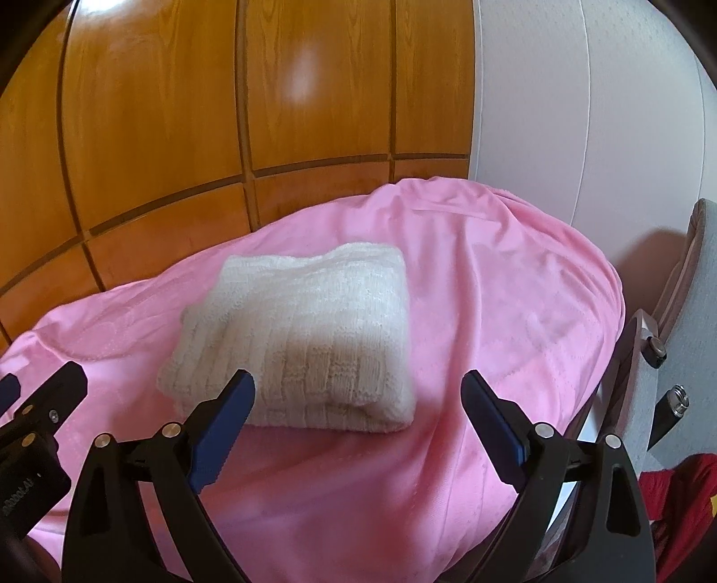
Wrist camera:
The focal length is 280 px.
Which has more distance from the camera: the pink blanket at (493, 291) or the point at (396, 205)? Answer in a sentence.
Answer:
I'd go with the point at (396, 205).
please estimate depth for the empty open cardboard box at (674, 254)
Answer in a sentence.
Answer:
There isn't an empty open cardboard box in this view.
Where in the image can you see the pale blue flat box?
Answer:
I'd need a view that shows the pale blue flat box, and this one doesn't.
